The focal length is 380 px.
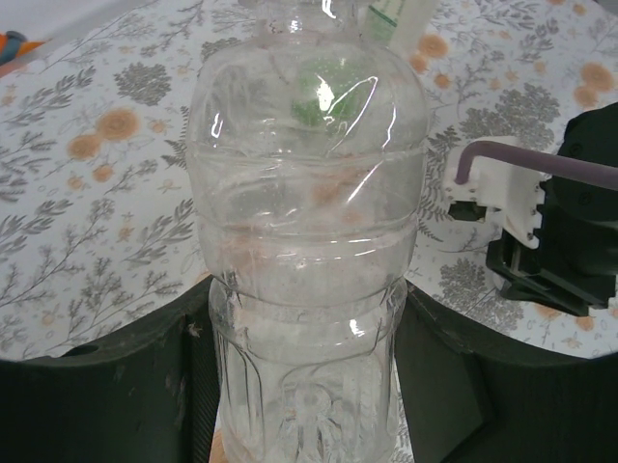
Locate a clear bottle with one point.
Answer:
(309, 241)

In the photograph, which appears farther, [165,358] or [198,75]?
[198,75]

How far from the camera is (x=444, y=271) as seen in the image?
0.376m

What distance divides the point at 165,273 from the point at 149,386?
29.1cm

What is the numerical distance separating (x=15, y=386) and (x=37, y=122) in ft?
1.454

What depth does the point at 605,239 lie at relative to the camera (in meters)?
0.235

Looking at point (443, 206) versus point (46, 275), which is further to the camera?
point (443, 206)

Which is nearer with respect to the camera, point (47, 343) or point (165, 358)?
point (165, 358)

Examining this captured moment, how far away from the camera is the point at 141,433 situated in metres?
0.074

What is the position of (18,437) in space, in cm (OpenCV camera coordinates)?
(-3.7, 2.6, 4.8)

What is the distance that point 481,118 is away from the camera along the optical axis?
0.446 metres

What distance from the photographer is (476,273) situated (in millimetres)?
378

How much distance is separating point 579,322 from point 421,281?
164 millimetres

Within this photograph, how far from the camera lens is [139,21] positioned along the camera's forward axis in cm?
44.8

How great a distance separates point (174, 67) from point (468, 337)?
44.8 cm

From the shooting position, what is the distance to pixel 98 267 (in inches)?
13.65

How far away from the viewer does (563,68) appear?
486 millimetres

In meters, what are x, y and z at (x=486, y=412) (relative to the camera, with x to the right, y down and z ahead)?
(0.030, 0.030, 0.062)
